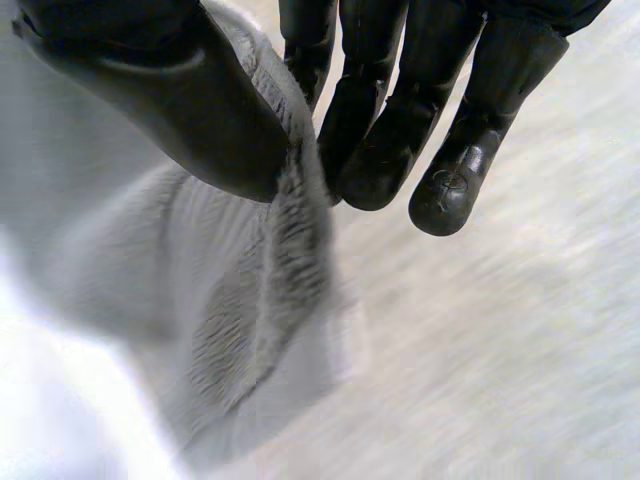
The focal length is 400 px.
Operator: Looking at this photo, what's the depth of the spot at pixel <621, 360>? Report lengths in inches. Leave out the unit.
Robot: 18.3
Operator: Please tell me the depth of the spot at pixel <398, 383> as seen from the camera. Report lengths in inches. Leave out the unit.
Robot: 20.2
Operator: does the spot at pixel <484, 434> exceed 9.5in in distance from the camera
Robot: yes
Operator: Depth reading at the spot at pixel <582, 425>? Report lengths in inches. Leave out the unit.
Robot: 18.1
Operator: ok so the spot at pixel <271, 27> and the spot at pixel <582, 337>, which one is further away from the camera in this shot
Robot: spot at pixel <271, 27>
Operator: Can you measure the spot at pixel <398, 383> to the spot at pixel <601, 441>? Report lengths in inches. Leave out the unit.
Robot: 9.3
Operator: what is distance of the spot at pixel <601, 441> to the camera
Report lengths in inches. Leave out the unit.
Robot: 17.8
